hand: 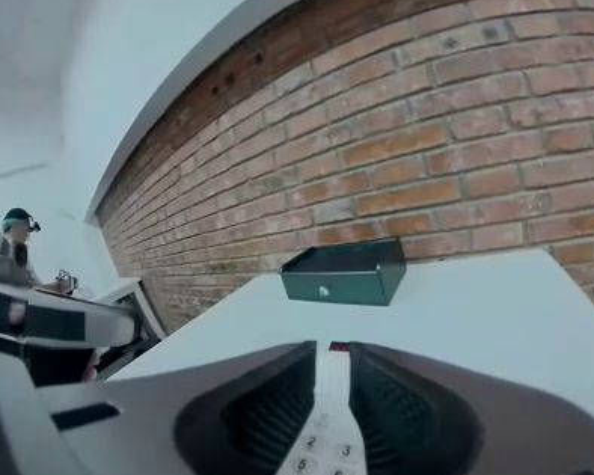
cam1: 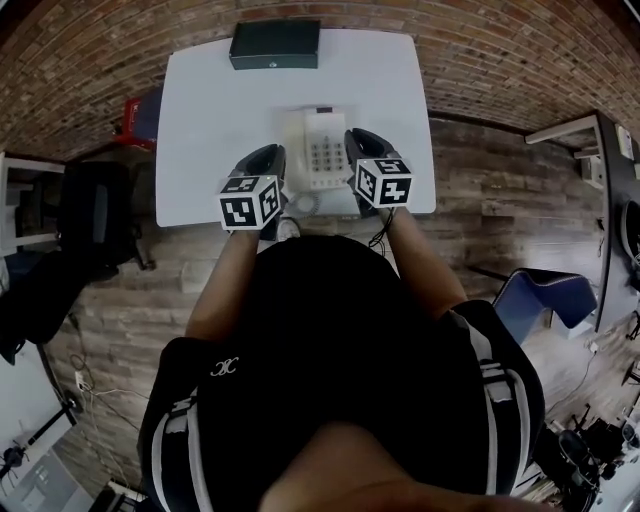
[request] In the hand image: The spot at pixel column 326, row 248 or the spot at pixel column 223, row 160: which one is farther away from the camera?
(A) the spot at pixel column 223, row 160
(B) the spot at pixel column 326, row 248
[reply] (A) the spot at pixel column 223, row 160
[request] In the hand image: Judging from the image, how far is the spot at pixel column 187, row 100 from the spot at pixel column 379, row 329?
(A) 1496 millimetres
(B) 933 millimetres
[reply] (B) 933 millimetres
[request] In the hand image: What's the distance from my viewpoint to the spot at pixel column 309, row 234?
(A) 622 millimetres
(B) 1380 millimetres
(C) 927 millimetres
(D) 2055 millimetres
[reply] (A) 622 millimetres
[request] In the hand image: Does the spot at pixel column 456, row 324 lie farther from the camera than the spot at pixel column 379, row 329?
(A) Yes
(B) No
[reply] (B) No
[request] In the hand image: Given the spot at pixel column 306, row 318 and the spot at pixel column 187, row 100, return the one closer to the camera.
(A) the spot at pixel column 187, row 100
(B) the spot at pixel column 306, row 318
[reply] (B) the spot at pixel column 306, row 318
